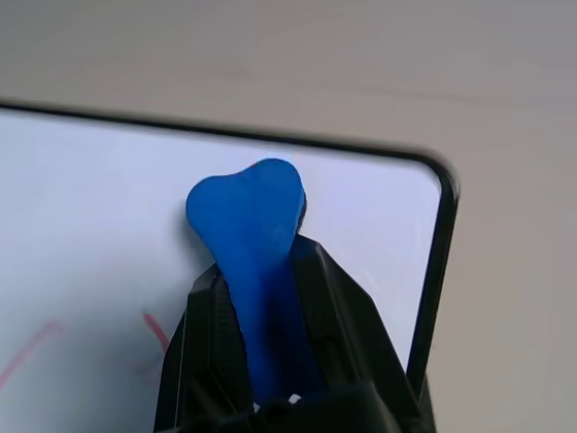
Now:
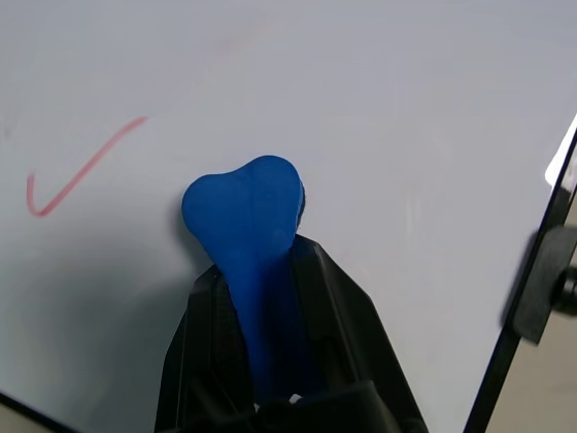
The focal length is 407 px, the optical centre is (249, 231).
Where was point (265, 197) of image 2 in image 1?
moved
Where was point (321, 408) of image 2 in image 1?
on the gripper
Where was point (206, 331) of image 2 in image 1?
on the gripper
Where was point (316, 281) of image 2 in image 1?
on the gripper
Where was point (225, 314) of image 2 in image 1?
on the gripper
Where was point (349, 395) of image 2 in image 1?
on the gripper
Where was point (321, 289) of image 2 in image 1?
on the gripper
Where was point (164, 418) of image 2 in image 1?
on the gripper
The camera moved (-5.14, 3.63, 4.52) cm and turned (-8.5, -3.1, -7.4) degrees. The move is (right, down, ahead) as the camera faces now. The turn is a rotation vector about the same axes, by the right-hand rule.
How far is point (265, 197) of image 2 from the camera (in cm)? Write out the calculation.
Same point in image 1: it moved, so can't triangulate
Depth by eye: about 12.8 cm
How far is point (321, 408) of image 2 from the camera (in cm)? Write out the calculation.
Same point in image 1: it moves with the camera, so can't triangulate
Depth by eye: about 6.1 cm
